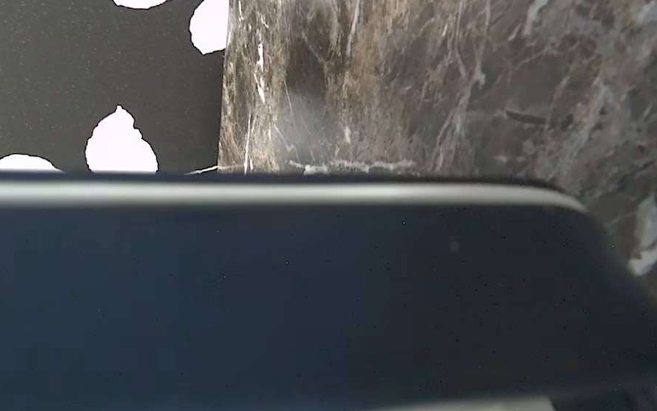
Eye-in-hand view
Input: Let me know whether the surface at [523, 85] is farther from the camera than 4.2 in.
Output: yep
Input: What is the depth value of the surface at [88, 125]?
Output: 20 in
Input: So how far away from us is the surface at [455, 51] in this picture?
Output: 8 in
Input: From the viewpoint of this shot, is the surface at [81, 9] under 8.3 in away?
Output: nope
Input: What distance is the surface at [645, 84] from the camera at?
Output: 5 in
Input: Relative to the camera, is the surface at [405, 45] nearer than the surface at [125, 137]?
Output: yep
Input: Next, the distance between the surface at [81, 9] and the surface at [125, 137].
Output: 6 in
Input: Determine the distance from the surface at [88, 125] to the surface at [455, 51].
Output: 17 in
